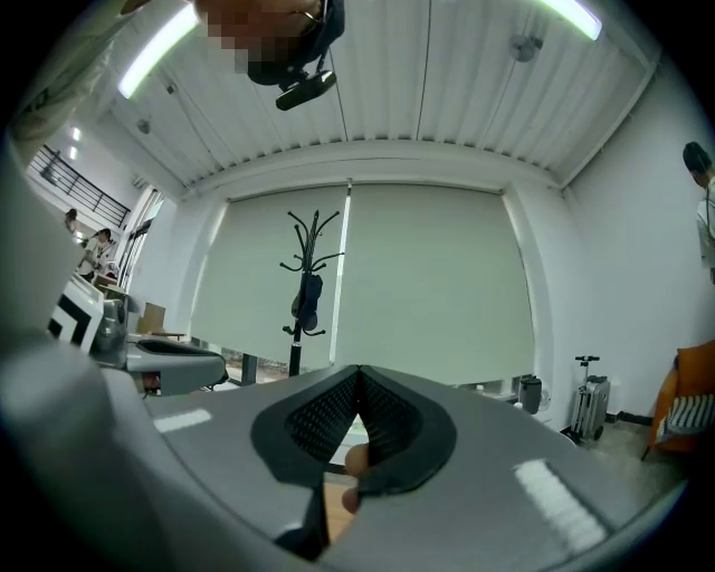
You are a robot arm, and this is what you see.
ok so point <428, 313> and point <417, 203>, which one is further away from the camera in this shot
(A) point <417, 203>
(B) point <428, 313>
A
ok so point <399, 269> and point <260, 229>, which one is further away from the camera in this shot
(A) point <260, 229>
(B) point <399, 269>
A
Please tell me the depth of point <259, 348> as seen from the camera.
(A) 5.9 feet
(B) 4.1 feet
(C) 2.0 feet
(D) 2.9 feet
B
